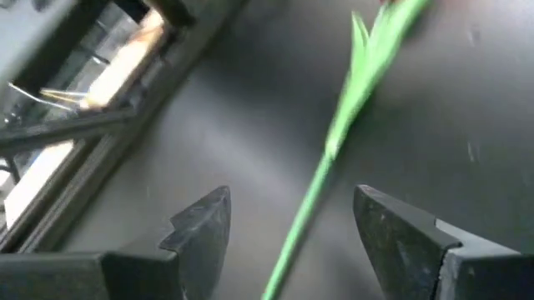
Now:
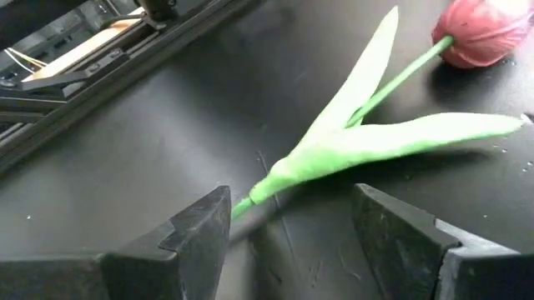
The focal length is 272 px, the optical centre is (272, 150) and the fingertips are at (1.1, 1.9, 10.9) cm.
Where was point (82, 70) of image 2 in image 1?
[138, 83]
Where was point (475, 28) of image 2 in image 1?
out of view
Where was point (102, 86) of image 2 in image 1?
[157, 92]
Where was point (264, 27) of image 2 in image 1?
[264, 12]
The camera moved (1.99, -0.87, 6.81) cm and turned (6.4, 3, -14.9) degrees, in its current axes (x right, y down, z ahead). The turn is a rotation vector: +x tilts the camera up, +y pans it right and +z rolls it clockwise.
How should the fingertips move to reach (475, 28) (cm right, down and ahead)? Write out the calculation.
Match in image 1: out of view, so can't triangulate
Estimated depth ≈ 11.9 cm
Right of the camera = (x - centre x) * depth / focal length = (475 - 272) * 11.9 / 272 = 8.9 cm
Down from the camera = (y - centre y) * depth / focal length = (28 - 150) * 11.9 / 272 = -5.3 cm
Offset = (right, down, depth) - fingertips = (8.9, -5.3, 11.9) - (1.1, 1.9, 10.9) = (7.8, -7.2, 1.0) cm
If I closed now, would that point be between the fingertips? no
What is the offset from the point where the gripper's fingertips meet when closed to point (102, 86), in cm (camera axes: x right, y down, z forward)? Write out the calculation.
Match in image 1: (157, 92)
Lens distortion: small
Without the rotation = (157, 92) rotated by (-6.4, -3, 14.9) degrees = (158, 93)
Disparity in x = 158 - 102 = 56 px
Pixels from centre = 158 - 272 = -114 px
Depth = (focal length * move right - pixels from centre * move ahead) / disparity = (272 * 1.99 - (-114) * 6.81) / 56 = (541.28 - (-776.34)) / 56 = 1317.62 / 56 = 23.5 cm
Right of the camera ≈ -14.9 cm
Down from the camera ≈ -5.6 cm
Offset = (right, down, depth) - fingertips = (-14.9, -5.6, 23.5) - (1.1, 1.9, 10.9) = (-16.0, -7.5, 12.6) cm
If I closed now, would that point be between the fingertips? no
